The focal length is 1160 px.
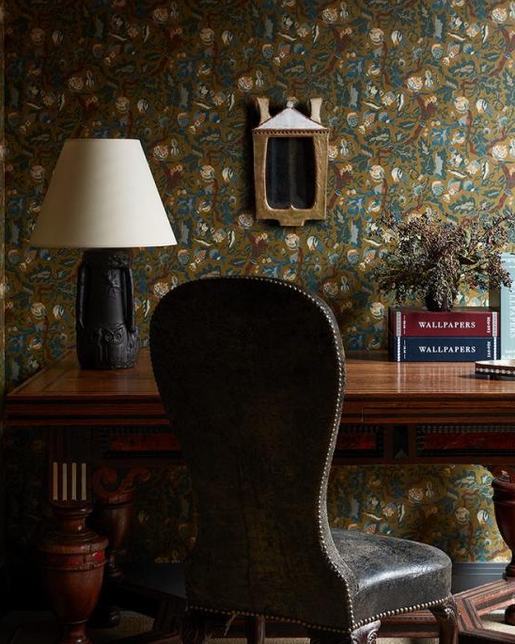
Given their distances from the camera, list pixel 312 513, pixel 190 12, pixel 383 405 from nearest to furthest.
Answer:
pixel 312 513
pixel 383 405
pixel 190 12

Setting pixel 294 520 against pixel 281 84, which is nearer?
pixel 294 520

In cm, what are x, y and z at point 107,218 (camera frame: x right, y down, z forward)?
(-40, -27, 305)

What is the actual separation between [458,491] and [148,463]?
1214mm

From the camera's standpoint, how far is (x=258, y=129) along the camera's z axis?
3581 millimetres

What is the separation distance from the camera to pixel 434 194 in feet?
11.9

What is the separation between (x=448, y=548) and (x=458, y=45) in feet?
5.24

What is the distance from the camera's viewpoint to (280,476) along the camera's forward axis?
2.40 m

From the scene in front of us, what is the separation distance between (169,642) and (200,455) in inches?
37.4

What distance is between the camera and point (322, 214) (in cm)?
363

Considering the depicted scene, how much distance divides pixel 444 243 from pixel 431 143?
0.45 meters

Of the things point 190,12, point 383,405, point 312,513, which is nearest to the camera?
point 312,513

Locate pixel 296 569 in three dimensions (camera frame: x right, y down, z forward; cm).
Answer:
(8, 51, 245)

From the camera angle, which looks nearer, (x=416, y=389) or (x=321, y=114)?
(x=416, y=389)

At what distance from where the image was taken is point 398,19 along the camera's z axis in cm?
358

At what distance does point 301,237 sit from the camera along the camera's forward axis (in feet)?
12.0

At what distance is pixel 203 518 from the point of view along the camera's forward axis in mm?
2530

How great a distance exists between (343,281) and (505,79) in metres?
0.82

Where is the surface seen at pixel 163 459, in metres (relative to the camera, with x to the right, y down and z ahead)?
(-0.23, 0.34, 2.92)

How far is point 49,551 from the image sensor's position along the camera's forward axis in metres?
2.93

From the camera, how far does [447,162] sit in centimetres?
363

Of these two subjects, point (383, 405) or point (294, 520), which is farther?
point (383, 405)

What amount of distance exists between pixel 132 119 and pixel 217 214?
1.31 feet
